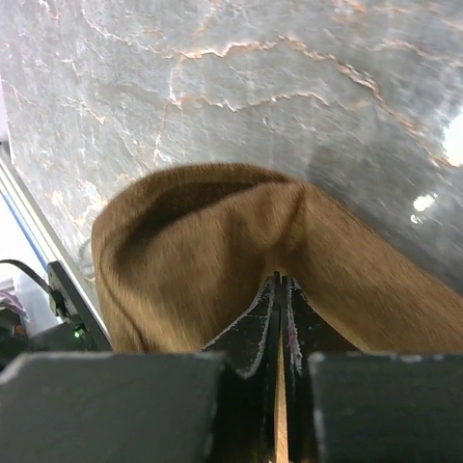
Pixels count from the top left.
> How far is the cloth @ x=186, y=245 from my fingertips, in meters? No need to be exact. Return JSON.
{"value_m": 0.04}
